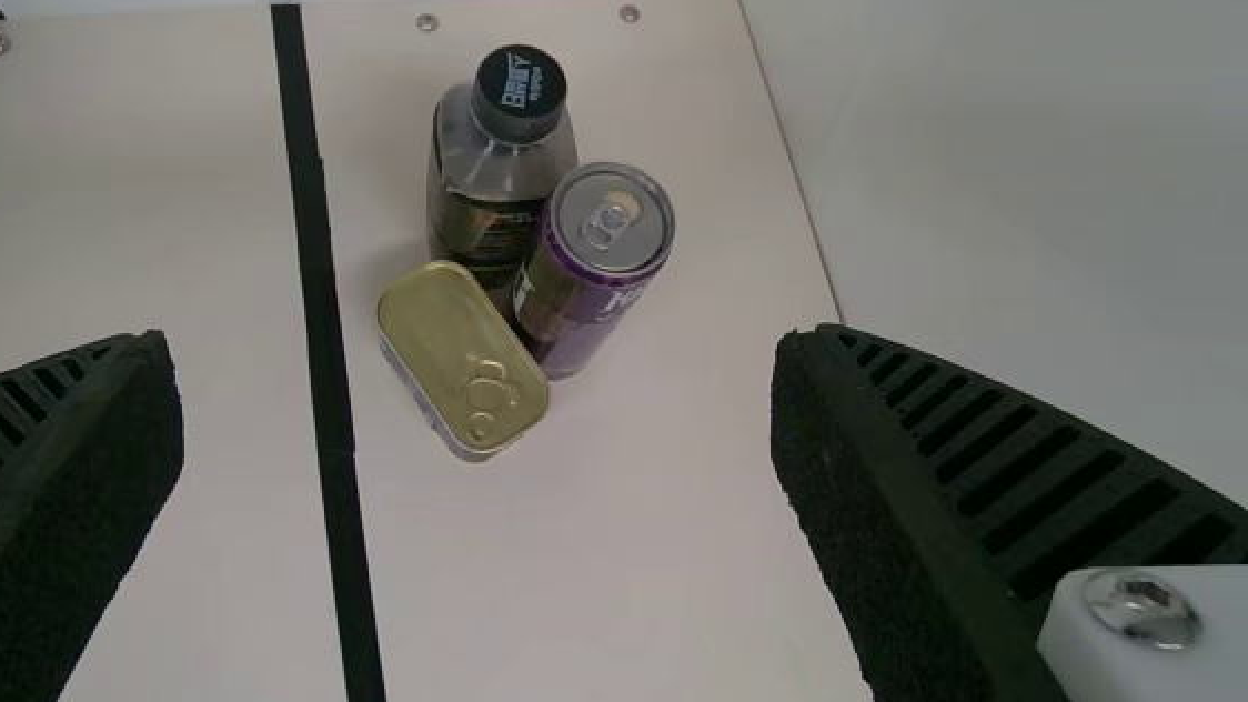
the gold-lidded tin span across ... 0.058 meters
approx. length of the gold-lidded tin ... 0.100 meters
